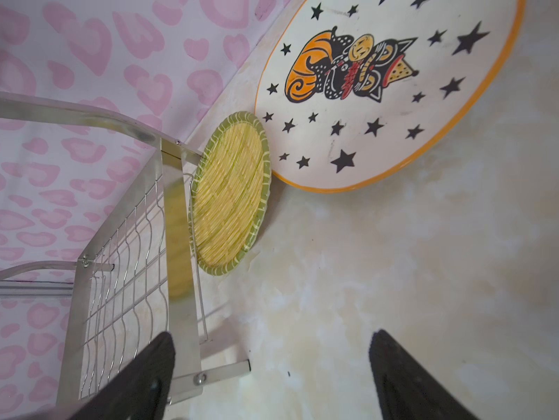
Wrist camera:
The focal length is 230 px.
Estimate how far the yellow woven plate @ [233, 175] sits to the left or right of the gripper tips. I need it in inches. 1.8 inches left
